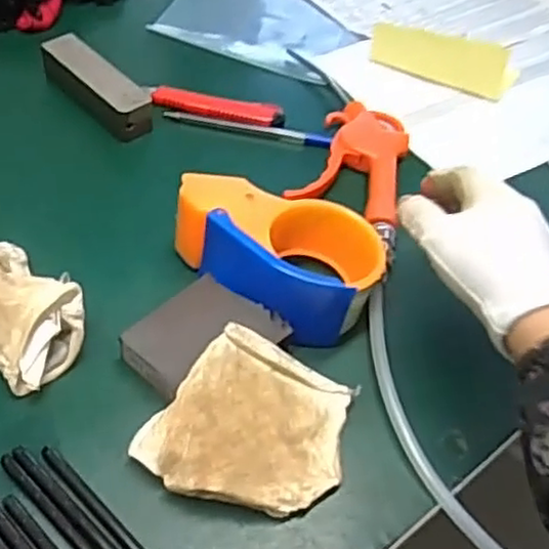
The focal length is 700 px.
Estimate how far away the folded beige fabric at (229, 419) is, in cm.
39.1
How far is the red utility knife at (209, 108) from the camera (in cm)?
58.3
